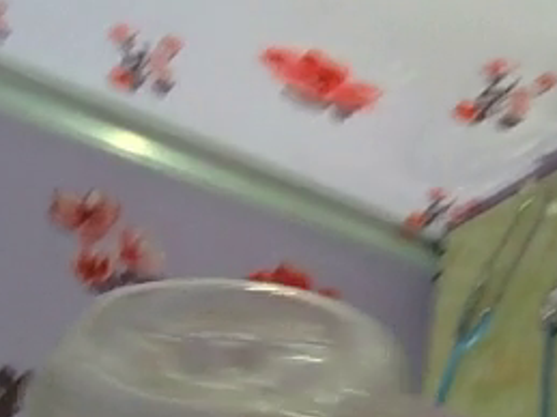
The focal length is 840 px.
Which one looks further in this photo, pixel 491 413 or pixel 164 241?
pixel 164 241

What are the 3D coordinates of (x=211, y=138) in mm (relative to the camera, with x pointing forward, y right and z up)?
(962, -70, 76)

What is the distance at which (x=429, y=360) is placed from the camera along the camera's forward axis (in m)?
0.913

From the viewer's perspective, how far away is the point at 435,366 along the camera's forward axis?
2.914ft

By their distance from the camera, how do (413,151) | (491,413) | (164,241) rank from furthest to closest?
1. (164,241)
2. (413,151)
3. (491,413)

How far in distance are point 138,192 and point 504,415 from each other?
0.462 metres

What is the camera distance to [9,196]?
2.964 feet

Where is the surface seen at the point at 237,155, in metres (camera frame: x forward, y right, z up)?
(0.977, -0.043, 0.059)

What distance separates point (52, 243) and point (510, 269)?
1.527 ft

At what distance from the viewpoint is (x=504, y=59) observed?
28.00 inches

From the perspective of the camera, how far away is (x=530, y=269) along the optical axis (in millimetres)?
782

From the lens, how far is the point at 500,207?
2.890 feet

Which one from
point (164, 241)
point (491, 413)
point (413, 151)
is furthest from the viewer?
point (164, 241)

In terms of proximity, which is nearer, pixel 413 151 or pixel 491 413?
pixel 491 413

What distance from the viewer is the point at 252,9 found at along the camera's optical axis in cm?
74.7

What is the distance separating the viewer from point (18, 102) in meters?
0.924

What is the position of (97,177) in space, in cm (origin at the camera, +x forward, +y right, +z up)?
(94.3, -18.8, 3.2)

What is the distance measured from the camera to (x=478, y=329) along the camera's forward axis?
820 mm

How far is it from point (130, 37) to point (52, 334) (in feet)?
0.985

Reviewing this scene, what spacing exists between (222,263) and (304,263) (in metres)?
0.098

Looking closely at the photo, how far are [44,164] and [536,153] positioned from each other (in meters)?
0.508

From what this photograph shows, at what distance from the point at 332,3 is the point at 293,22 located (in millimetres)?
49
